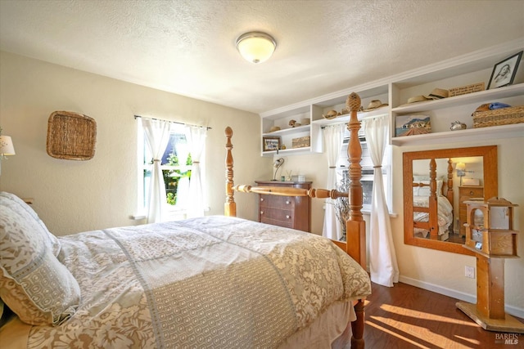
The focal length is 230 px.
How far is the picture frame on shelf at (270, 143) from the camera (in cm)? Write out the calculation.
Endpoints: (262, 144), (280, 144)
Actual size ~ 33.6 cm
Apparent size = 280 - 262 = 18 px
Distance = focal length * actual size / apparent size = 230 * 33.6 / 18 = 429.3 cm
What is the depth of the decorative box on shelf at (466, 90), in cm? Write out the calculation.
Endpoints: (448, 93), (485, 86)
Actual size ~ 37.6 cm
Apparent size = sqrt((485 - 448)**2 + (93 - 86)**2) = 38 px
Distance = focal length * actual size / apparent size = 230 * 37.6 / 38 = 227.6 cm
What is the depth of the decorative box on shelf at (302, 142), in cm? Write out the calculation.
Endpoints: (291, 143), (310, 141)
Actual size ~ 29.3 cm
Apparent size = sqrt((310 - 291)**2 + (143 - 141)**2) = 19 px
Distance = focal length * actual size / apparent size = 230 * 29.3 / 19 = 354.7 cm
